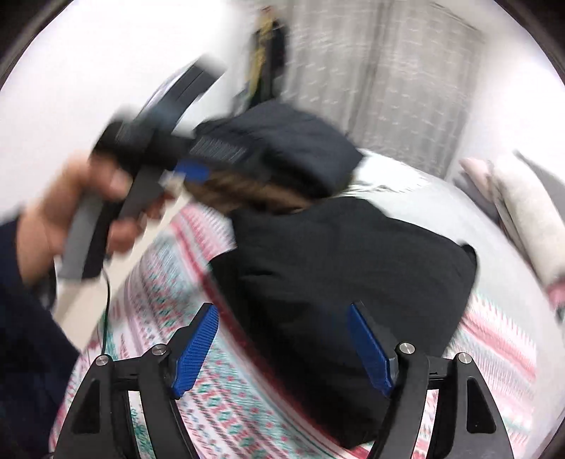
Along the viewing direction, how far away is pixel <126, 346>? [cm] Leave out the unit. 16.6
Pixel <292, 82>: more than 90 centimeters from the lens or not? yes
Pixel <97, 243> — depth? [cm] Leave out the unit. 12.1
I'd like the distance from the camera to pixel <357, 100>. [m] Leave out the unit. 1.655
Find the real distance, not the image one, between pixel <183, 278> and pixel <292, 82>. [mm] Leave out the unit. 2121
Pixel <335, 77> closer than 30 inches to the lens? no
